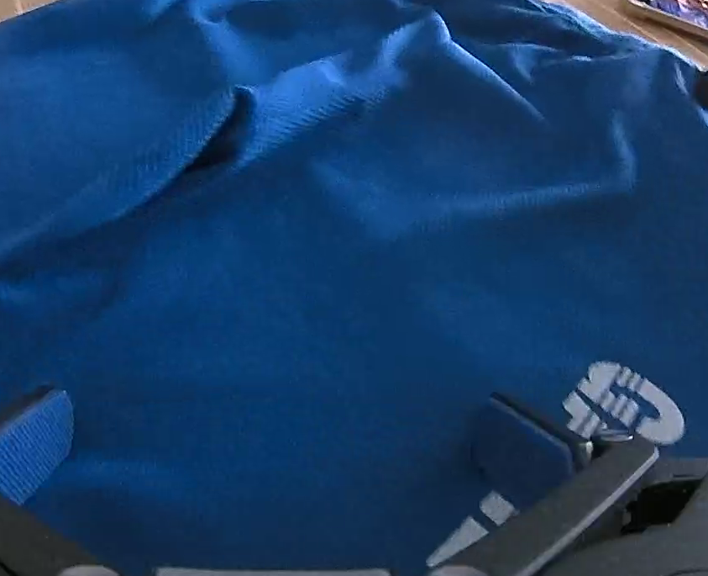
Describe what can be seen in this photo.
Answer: A blue piece of fabric with a pale grey printed design fills most of the view, lying wrinkled on a light brown surface. Dark gripper parts with blue finger pads reach in from the bottom corners. Part of a colourful item shows in the top right corner.
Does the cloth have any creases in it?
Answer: Yes, it does.
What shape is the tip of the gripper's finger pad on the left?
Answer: It is a flat pad with a blunt end and angled corners.
What's the straight distance from the grey logo at (631, 403) over to the surface at (669, 85) in inches?
Answer: approximately 6.0 in
Depth estimate for the grey logo at (631, 403), please. Measure in inches.
Answer: approximately 6.1 in
Tell me the distance from the camera to the surface at (323, 435). Measure in inches.
Answer: approximately 5.8 in
Of the surface at (669, 85) and the surface at (324, 441), is the latter farther from the camera?
Answer: no
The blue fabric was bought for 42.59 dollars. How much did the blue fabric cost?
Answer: 42.59 dollars
